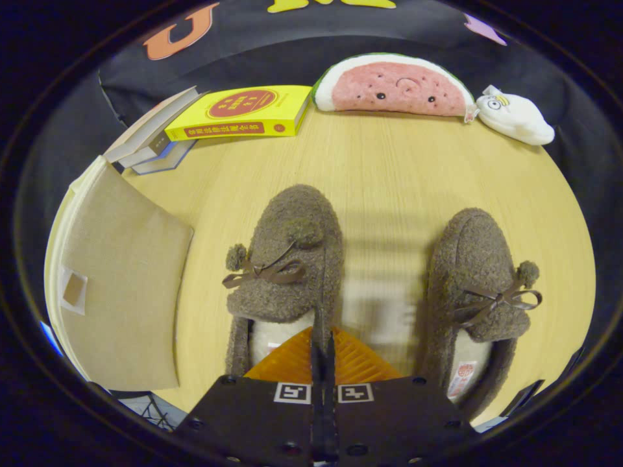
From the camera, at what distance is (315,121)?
31.9 cm

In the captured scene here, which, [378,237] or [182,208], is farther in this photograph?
[182,208]

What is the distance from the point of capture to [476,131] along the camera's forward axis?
0.260m

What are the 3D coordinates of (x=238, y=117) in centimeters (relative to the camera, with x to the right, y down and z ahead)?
(-12.8, -22.4, 28.4)

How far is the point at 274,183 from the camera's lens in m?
0.254

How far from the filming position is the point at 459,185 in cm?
21.1

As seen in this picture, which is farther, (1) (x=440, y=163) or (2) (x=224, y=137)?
(2) (x=224, y=137)

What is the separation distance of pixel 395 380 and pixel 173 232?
0.250m

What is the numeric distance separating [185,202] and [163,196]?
2.89 inches

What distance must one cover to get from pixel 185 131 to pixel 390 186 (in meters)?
0.376

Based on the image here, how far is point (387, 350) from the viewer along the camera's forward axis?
0.140m

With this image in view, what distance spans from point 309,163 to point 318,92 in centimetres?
18.5

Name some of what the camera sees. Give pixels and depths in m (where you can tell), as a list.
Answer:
- wooden table [389, 168]: 0.240 m
- small white plush [515, 117]
- beige fabric storage box [122, 285]
- yellow book [243, 111]: 0.291 m
- watermelon-slice plush [395, 85]

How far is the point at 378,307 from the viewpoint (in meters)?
0.162

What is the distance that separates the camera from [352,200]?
0.223 meters

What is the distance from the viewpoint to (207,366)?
0.496 ft

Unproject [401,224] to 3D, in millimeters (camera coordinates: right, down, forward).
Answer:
(91, -11, 199)

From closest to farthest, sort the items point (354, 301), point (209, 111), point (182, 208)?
point (354, 301), point (182, 208), point (209, 111)
